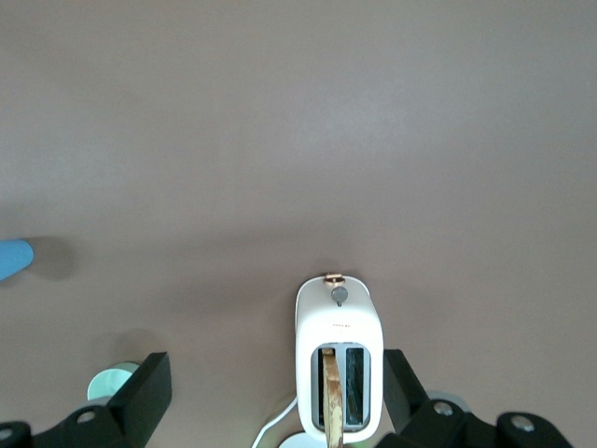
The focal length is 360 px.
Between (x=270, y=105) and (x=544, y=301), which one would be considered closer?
(x=270, y=105)

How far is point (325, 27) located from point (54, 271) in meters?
0.68

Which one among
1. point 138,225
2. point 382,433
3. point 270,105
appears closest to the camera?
point 270,105

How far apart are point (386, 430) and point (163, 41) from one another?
0.86m

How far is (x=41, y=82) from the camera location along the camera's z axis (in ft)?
2.09

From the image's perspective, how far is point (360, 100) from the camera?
628mm

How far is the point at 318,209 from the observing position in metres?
0.66

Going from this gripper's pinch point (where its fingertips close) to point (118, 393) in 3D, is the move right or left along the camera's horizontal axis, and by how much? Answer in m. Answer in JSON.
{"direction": "left", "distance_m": 0.049}

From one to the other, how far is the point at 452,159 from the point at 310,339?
15.69 inches

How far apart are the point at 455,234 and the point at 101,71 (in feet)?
2.29

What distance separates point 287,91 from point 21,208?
0.55 meters

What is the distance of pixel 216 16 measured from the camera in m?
0.61

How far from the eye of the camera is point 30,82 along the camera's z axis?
2.088 feet

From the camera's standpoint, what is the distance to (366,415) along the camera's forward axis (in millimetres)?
558

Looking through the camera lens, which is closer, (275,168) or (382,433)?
(275,168)

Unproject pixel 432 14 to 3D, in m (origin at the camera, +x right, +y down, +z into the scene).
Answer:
(0.221, -0.355, 0.601)

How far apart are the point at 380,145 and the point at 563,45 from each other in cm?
34.5

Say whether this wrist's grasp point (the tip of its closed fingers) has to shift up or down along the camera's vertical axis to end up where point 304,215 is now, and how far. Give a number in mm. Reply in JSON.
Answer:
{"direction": "up", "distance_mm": 79}

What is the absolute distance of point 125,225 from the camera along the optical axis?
0.68 metres

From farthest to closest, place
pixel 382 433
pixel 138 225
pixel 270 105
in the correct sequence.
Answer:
pixel 382 433, pixel 138 225, pixel 270 105

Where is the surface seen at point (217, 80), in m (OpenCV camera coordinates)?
(-0.145, -0.253, 0.628)

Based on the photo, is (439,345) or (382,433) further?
(382,433)

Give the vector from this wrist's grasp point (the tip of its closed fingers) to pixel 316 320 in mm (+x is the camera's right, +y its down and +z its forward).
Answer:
(34, 83, 377)

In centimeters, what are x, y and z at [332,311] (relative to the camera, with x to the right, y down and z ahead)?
(4.7, 12.8, 54.0)

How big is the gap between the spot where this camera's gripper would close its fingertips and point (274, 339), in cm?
56.9

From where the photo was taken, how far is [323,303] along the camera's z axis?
1.837 feet

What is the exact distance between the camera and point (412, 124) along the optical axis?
0.63 metres
